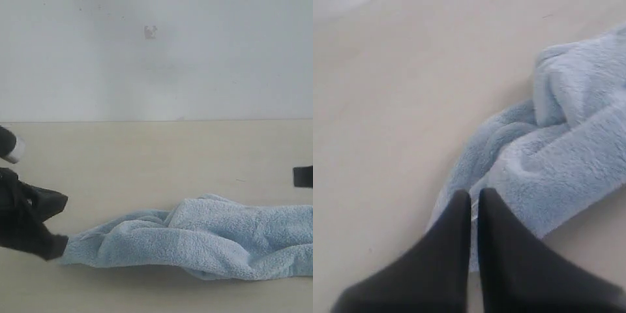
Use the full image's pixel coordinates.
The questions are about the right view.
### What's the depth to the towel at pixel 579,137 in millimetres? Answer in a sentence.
The range from the camera to the towel at pixel 579,137 is 247 mm.

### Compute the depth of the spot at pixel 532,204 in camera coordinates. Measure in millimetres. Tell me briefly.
The depth of the spot at pixel 532,204 is 228 mm.

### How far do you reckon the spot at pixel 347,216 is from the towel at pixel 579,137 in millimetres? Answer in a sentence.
The 3D distance between the spot at pixel 347,216 and the towel at pixel 579,137 comes to 210 mm.

